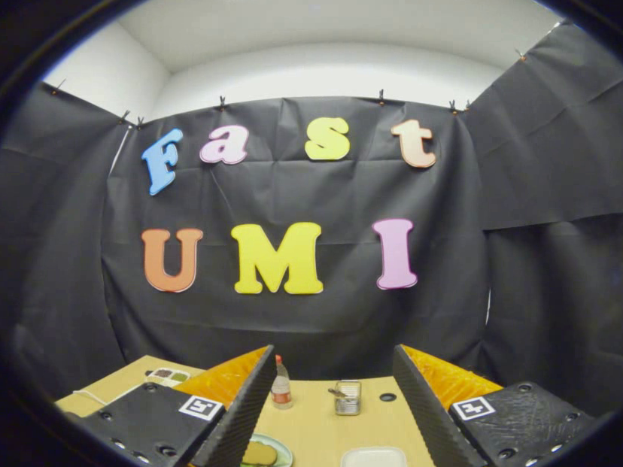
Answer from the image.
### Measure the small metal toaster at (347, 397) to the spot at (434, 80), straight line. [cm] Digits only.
179.7

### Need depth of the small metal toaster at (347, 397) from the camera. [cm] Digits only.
52.4

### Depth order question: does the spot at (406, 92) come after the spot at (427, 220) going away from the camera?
Yes

